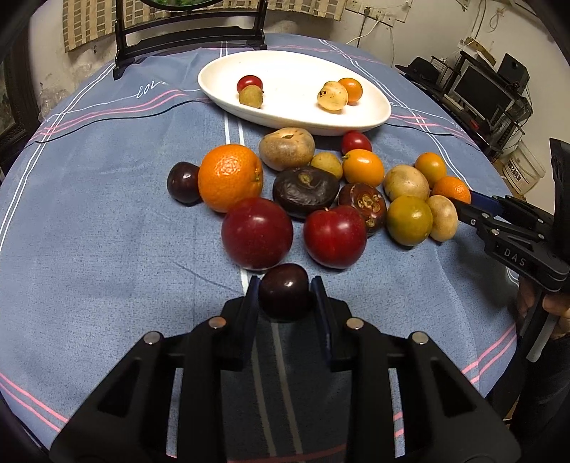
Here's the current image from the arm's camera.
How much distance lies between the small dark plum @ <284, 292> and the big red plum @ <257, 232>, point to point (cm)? 3.3 cm
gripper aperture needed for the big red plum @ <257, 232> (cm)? 3.9 cm
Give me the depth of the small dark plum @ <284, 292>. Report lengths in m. 0.105 m
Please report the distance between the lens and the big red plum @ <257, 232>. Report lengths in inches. 4.2 in
